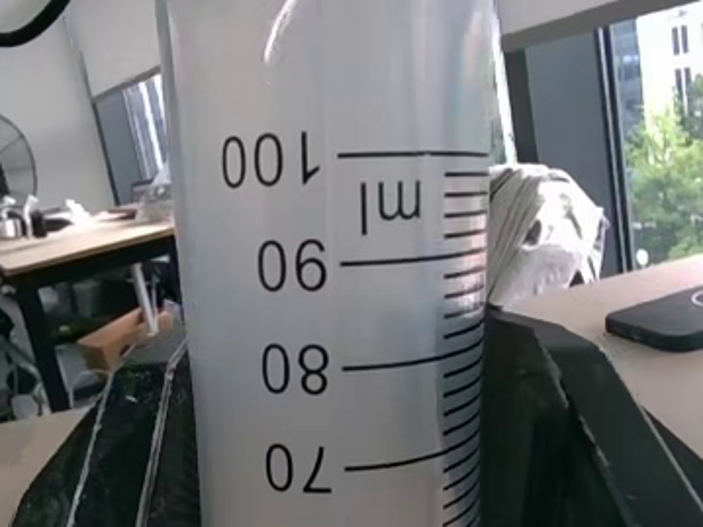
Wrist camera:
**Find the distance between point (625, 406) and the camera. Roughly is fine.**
3 inches.

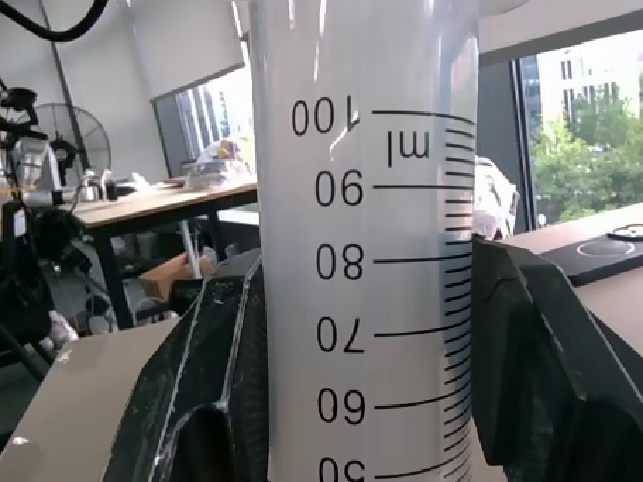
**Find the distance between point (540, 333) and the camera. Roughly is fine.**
3 inches.

